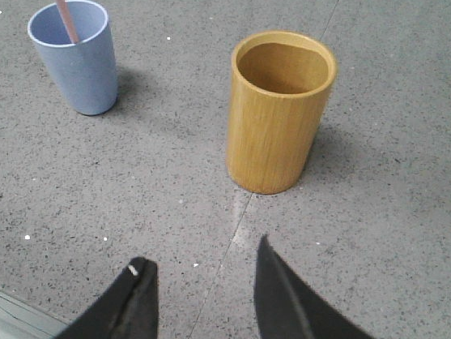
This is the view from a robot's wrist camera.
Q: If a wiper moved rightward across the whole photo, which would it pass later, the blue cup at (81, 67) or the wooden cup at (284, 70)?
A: The wooden cup
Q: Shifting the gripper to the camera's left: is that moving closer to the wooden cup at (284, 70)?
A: No
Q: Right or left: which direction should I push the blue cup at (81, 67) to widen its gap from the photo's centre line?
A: Left
